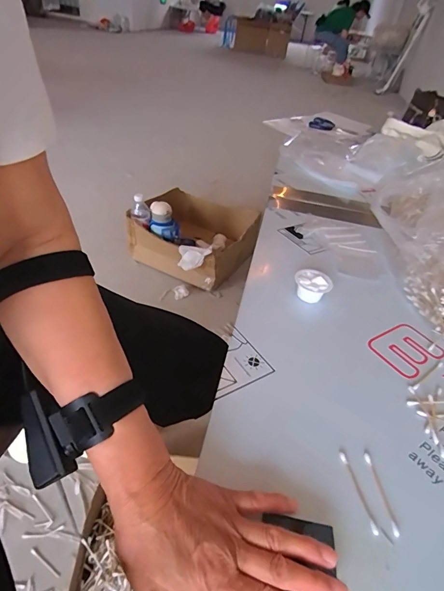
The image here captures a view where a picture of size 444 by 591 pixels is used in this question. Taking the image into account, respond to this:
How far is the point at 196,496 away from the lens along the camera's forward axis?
0.286m

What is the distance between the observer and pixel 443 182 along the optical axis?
65.7cm

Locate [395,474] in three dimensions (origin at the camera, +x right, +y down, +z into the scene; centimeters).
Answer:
(16.4, 17.0, 35.4)

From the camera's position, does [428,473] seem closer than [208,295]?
Yes

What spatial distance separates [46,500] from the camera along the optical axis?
2.291 feet

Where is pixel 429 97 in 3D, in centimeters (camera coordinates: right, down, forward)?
(63.9, -60.9, 114.5)

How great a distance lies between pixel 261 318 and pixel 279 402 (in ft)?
0.438

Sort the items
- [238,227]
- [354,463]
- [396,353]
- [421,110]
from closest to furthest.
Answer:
[354,463] → [396,353] → [421,110] → [238,227]

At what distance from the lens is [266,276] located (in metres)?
0.591

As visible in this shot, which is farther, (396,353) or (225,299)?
(225,299)

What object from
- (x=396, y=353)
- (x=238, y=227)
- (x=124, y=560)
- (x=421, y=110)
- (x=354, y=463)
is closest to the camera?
(x=124, y=560)

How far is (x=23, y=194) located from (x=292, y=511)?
315 millimetres

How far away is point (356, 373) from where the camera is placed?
45.1 centimetres

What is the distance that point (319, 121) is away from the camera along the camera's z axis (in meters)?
1.345

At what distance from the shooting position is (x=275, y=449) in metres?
0.365

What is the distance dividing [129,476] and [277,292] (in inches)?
14.31

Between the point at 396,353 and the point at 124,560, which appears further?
the point at 396,353

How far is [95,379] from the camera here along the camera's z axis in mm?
273

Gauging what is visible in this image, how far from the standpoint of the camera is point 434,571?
294mm

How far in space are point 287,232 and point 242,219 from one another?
2.387 ft

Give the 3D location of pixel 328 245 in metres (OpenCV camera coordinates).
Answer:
(0.192, -0.091, 0.671)

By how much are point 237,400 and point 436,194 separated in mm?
558

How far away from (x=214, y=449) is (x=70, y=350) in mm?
174
